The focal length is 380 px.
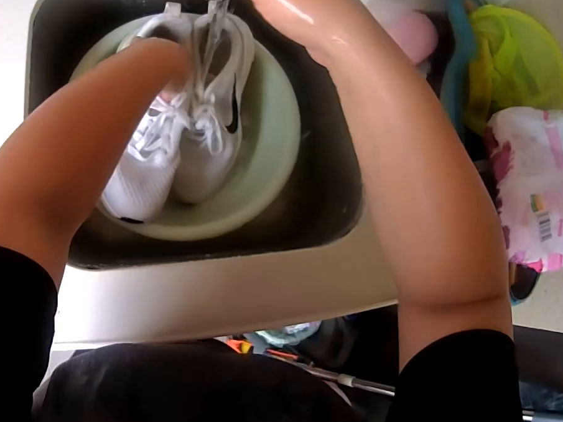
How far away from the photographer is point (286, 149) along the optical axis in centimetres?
53.3

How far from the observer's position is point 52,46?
414 mm

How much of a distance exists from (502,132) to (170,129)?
404 millimetres

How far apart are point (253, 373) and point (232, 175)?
0.360 m

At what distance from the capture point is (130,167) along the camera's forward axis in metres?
0.431

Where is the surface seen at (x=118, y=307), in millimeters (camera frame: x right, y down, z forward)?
(-156, 97, 342)

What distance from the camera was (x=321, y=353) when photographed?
1077mm

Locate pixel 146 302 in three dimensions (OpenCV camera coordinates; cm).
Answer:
(-12.9, 9.1, 35.2)

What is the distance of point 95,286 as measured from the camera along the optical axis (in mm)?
336

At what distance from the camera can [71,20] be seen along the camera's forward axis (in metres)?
0.426

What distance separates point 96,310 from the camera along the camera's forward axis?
1.091ft

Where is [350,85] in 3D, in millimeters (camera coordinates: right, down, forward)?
(42, -71, 211)

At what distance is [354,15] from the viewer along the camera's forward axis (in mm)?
189

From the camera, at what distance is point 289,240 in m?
0.580
